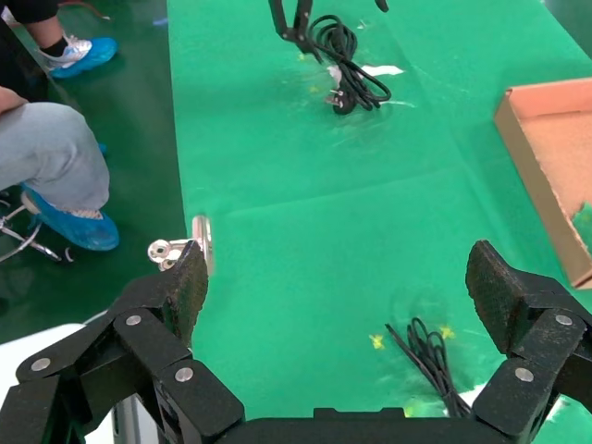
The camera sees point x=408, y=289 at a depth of 408 mm.
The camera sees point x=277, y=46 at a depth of 618 mm.
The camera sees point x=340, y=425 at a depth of 68 mm.
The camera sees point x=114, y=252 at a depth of 1315 mm.
